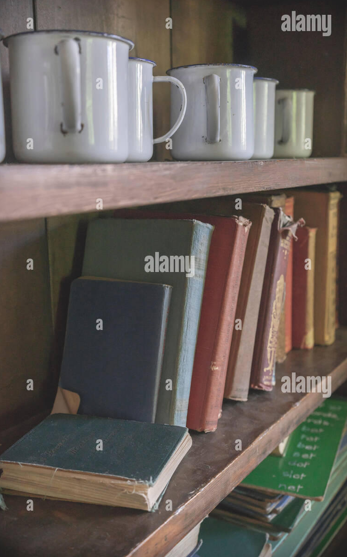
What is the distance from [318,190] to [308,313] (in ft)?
0.90

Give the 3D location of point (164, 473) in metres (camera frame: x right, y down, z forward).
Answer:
(-0.01, 0.23, 0.61)

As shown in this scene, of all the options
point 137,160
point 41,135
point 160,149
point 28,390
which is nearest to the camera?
point 41,135

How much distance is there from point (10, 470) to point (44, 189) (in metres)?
0.36

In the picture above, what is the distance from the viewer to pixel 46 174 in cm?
45

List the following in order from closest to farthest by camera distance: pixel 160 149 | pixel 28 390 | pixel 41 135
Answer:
pixel 41 135 → pixel 28 390 → pixel 160 149

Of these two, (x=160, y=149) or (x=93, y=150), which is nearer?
(x=93, y=150)

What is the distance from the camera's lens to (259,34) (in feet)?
3.94

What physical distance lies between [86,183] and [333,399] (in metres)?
1.05

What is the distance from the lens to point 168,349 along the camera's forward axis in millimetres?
741

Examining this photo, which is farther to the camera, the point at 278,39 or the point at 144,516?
the point at 278,39

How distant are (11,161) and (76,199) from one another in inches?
9.6

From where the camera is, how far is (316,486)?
3.12ft

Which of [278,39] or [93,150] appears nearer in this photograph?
[93,150]

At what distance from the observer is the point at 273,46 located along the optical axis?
119 cm

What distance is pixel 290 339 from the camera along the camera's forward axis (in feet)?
3.86

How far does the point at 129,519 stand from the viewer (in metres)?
0.59

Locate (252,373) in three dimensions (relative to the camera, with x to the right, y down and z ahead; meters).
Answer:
(0.14, 0.17, 0.94)

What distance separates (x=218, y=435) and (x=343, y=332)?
636mm

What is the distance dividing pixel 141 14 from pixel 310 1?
41cm

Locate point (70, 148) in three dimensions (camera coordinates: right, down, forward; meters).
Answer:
(-0.10, -0.13, 0.52)

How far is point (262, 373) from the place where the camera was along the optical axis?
36.8 inches

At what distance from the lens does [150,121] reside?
0.68 metres
